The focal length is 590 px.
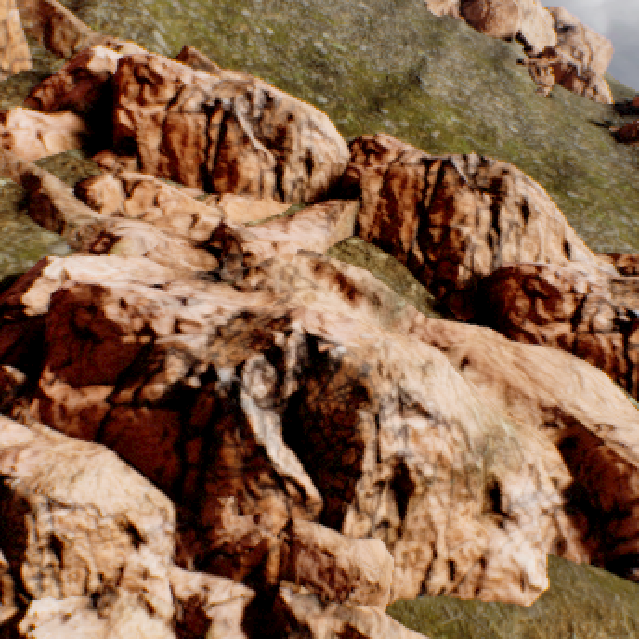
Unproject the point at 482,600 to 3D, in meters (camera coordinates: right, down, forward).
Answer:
(5.98, 10.24, 21.55)

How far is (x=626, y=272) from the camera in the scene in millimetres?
44364

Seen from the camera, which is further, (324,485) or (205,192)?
(205,192)

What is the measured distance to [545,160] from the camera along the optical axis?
63853 millimetres

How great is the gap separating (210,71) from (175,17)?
12389 millimetres

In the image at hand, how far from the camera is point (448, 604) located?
2119 cm

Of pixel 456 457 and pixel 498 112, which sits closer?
pixel 456 457

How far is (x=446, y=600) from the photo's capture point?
21288 mm

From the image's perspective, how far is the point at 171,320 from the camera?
2243 cm

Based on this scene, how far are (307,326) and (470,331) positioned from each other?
1436 cm

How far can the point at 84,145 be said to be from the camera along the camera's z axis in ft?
138

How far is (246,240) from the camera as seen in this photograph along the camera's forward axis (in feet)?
109

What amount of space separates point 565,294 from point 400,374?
1852 centimetres

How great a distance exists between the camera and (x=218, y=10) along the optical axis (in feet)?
217

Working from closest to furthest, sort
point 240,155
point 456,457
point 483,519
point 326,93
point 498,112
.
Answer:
1. point 456,457
2. point 483,519
3. point 240,155
4. point 326,93
5. point 498,112

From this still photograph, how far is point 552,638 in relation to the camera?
2098cm

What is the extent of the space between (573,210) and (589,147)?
21.0 meters

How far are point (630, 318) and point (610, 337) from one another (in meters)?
1.67

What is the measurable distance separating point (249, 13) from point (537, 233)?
4632 centimetres

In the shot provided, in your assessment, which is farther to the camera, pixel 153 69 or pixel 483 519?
pixel 153 69

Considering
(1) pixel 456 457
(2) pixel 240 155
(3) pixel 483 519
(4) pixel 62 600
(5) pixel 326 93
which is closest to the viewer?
(4) pixel 62 600

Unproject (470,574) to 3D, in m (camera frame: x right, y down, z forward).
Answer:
(5.63, 9.38, 21.77)

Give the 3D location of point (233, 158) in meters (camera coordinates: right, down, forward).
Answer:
(-5.83, -11.12, 41.12)
